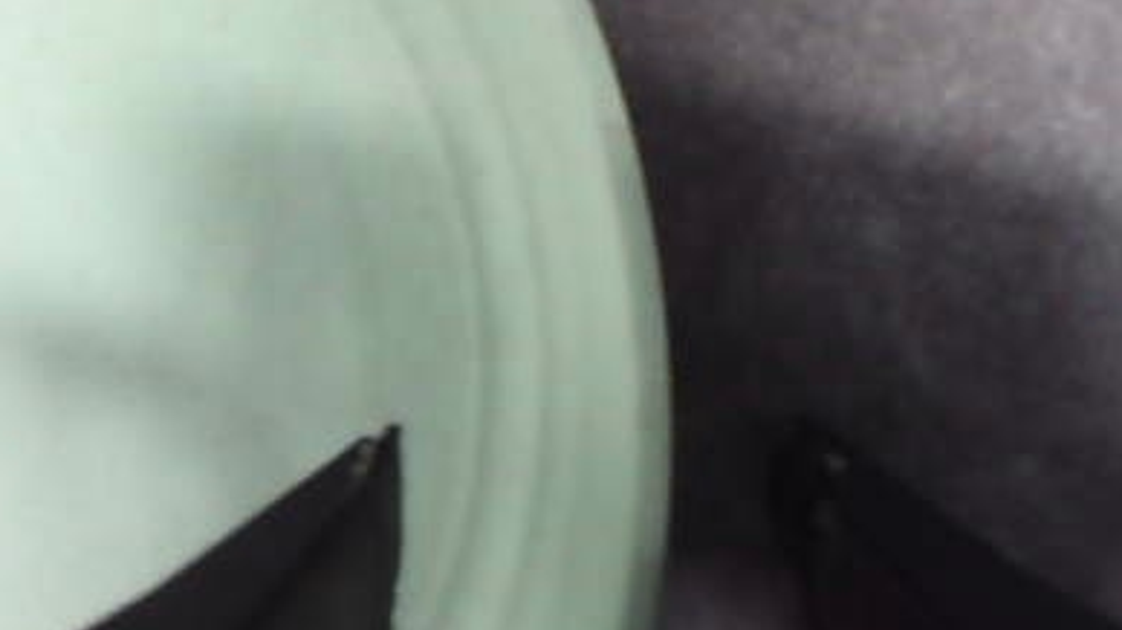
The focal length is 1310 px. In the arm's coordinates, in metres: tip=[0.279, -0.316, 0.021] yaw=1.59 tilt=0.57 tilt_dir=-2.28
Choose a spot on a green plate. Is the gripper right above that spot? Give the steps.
Green plate: pixel (27, 85)
Going straight down, the gripper lands at: (596, 466)
Gap right in the picture ≈ -0.068 m
Gap up in the picture ≈ 0.040 m
Picture right, in the arm's axes = (cos(yaw), sin(yaw)) = (cos(1.59), sin(1.59)) = (-0.019, 1.000)
Picture up, in the arm's axes = (-sin(yaw), cos(yaw)) = (-1.000, -0.019)
Move = gap right * picture right + gap up * picture up = -0.068 * (-0.019, 1.000) + 0.040 * (-1.000, -0.019) = (-0.039, -0.069) m
New position = tip + move = (0.279, -0.316) + (-0.039, -0.069) = (0.240, -0.385) m
Length of the move = sqrt((-0.039)^2 + (-0.069)^2) = 0.079 m
Lined up (within 0.02 m)? 0.079 >= 0.02, so no
